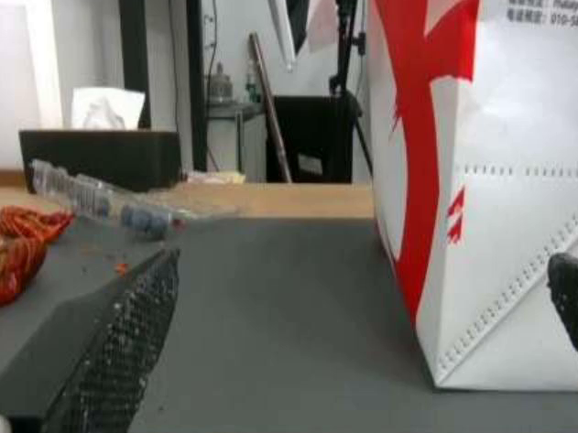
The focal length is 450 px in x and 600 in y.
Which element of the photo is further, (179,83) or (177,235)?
(179,83)

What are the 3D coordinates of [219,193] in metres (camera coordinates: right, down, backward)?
(-0.117, -0.029, -0.777)

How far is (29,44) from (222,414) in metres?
0.763

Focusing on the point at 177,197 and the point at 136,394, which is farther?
the point at 177,197

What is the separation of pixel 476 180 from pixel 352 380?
0.111m

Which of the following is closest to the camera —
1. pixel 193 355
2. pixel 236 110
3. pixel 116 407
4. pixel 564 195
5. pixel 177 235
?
pixel 116 407

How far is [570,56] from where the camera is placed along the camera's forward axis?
0.211 meters

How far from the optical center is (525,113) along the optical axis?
21.6 cm

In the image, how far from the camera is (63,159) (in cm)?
76.2

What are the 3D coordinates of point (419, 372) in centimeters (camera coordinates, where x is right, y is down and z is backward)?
(7.9, 7.0, -25.8)

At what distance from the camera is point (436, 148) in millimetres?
244

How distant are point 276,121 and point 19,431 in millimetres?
2663

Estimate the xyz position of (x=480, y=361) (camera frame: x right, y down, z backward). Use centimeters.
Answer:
(10.6, 6.0, -23.4)

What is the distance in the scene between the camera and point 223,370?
0.898 ft

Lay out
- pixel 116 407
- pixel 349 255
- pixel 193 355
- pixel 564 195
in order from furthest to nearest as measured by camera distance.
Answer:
pixel 349 255
pixel 193 355
pixel 564 195
pixel 116 407

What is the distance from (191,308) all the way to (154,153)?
1.485ft

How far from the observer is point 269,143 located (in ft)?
9.284

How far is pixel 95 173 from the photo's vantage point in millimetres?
769

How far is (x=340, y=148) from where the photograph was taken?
97.30 inches

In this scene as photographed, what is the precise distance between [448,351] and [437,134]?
9.1 cm

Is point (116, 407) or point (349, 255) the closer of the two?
point (116, 407)

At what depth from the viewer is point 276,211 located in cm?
65.0

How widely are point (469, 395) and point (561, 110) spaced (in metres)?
0.123
